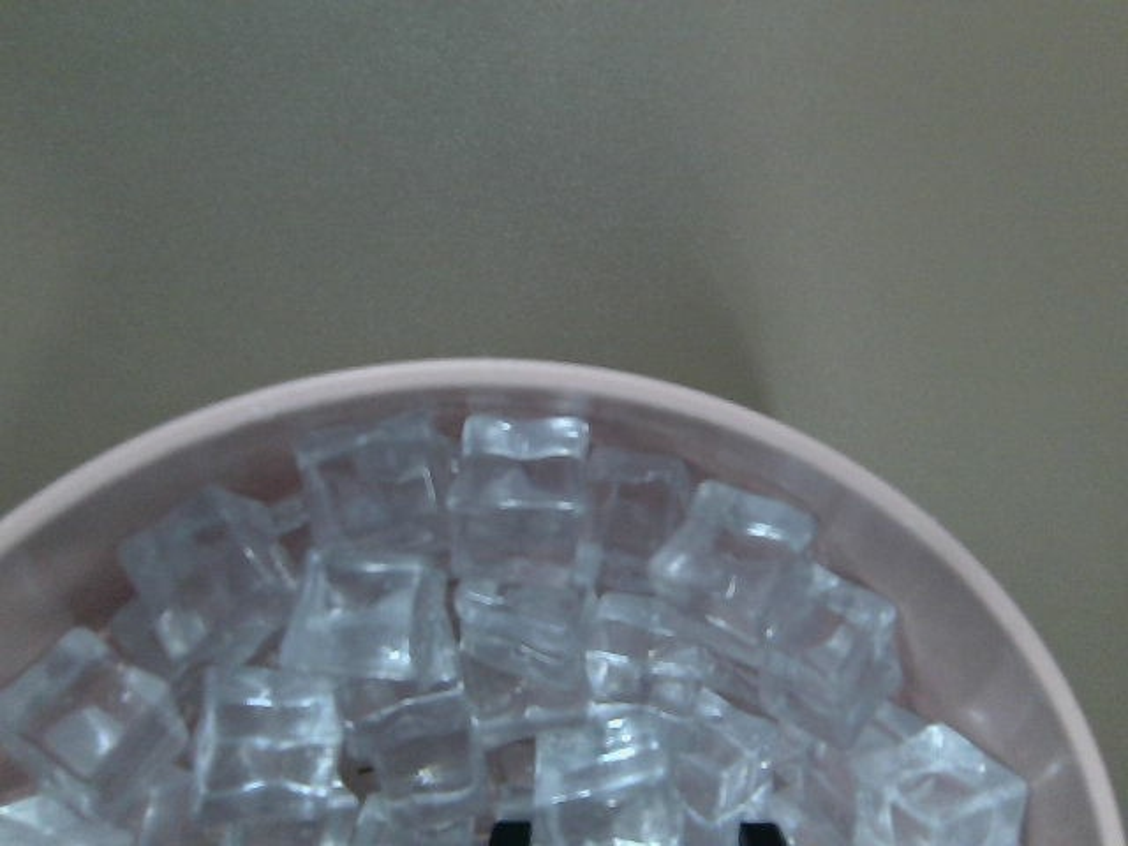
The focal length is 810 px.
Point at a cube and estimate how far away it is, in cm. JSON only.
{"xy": [92, 723], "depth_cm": 14.2}
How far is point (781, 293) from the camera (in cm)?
20.9
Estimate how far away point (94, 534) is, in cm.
11.9
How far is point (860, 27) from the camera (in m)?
0.20
